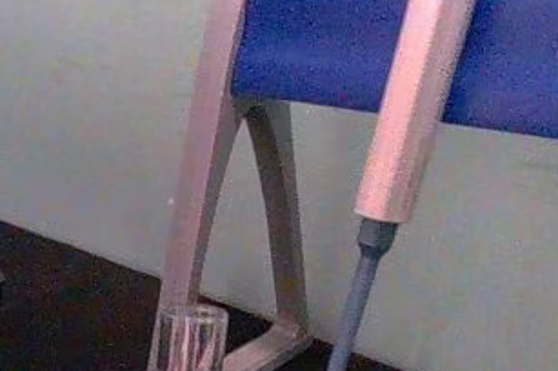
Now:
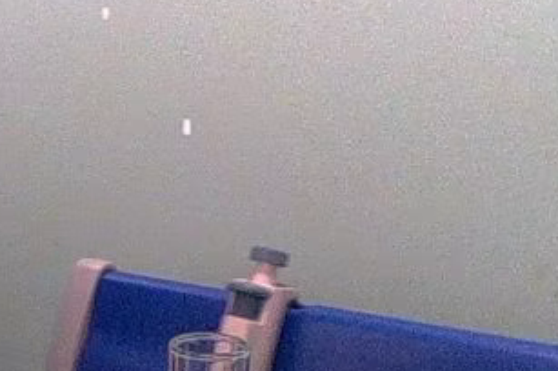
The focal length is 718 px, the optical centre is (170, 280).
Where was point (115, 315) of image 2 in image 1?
[273, 12]
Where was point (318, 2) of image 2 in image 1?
out of view
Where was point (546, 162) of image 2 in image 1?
out of view
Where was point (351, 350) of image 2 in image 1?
out of view
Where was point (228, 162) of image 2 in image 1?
out of view
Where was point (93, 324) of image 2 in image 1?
[247, 28]
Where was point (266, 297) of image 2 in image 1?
out of view
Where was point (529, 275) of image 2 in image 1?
out of view
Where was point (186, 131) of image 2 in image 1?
out of view
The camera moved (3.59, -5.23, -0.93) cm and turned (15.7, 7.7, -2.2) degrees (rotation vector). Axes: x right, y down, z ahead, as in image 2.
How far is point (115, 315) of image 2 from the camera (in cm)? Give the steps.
Same point in image 1: (273, 12)
Lens distortion: small
With the camera's turn undone = (273, 12) rotated by (-15.7, -7.7, 2.2) degrees = (178, 224)
Shift in y = 224 - 315 = -91 px
Pixels from centre = 224 - 280 = -56 px
Depth = (focal length * move down - pixels from centre * move ahead) / shift = (718 * (-5.23) - (-56) * (-0.93)) / (-91) = (-3755.14 - 52.08) / (-91) = -3807.22 / (-91) = 41.8 cm
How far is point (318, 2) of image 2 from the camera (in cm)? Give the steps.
Same point in image 1: out of view, so can't triangulate
Depth by eye: about 44.6 cm
